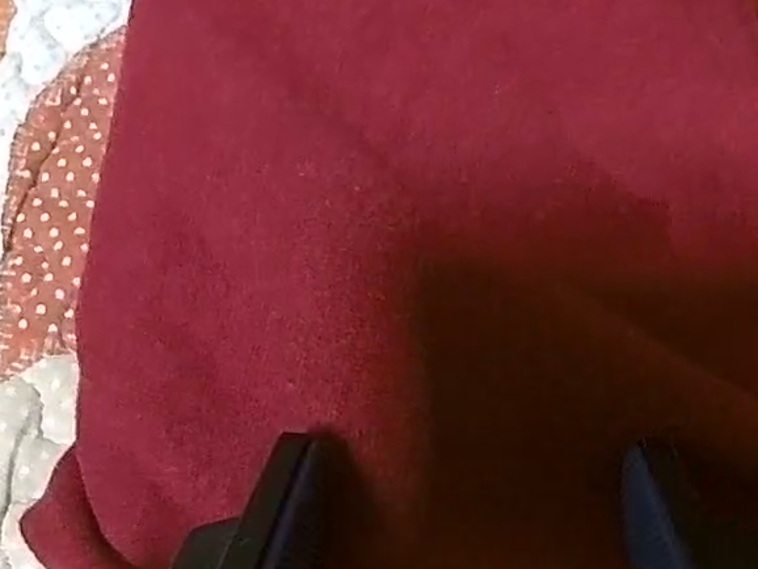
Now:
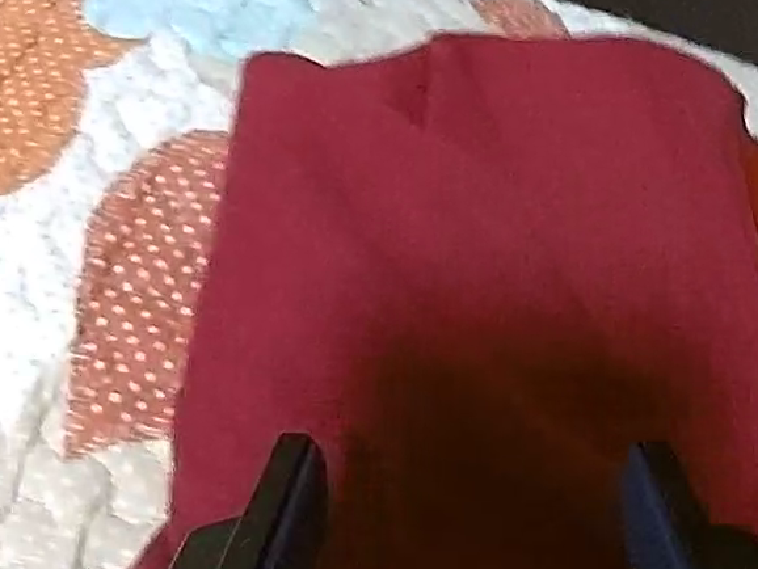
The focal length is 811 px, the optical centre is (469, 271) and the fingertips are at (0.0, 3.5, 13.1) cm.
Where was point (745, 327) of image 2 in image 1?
out of view
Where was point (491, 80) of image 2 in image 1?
out of view
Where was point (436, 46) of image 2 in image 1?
out of view
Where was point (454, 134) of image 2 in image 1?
out of view
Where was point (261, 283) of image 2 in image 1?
[180, 157]
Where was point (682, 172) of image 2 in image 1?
out of view
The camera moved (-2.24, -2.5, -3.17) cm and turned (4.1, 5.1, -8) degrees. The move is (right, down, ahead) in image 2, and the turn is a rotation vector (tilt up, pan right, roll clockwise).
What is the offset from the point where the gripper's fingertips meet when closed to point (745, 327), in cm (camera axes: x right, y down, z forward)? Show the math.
Same point in image 1: out of view, so can't triangulate
Estimated depth ≈ 19.6 cm
Right of the camera ≈ 7.0 cm
Down from the camera ≈ 1.4 cm
Offset = (right, down, depth) - fingertips = (7.0, 1.4, 19.6) - (0.0, 3.5, 13.1) = (7.0, -2.1, 6.5) cm
Would the fingertips close on that exact spot? no
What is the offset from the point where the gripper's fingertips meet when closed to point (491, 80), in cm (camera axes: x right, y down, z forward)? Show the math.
Same point in image 1: out of view, so can't triangulate
Estimated depth ≈ 22.7 cm
Right of the camera = (x - centre x) × depth / focal length = (491 - 469) × 22.7 / 811 = 0.6 cm
Down from the camera = (y - centre y) × depth / focal length = (80 - 271) × 22.7 / 811 = -5.3 cm
Offset = (right, down, depth) - fingertips = (0.6, -5.3, 22.7) - (0.0, 3.5, 13.1) = (0.6, -8.8, 9.6) cm
Would the fingertips close on that exact spot? no
